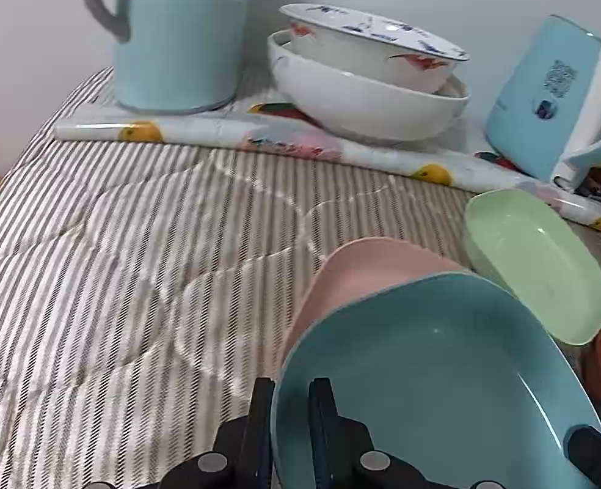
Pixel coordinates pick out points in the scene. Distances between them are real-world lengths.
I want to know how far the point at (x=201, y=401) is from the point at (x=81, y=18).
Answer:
46.7 cm
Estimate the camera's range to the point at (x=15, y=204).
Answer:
22.5 cm
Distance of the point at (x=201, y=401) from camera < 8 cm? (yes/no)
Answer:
No
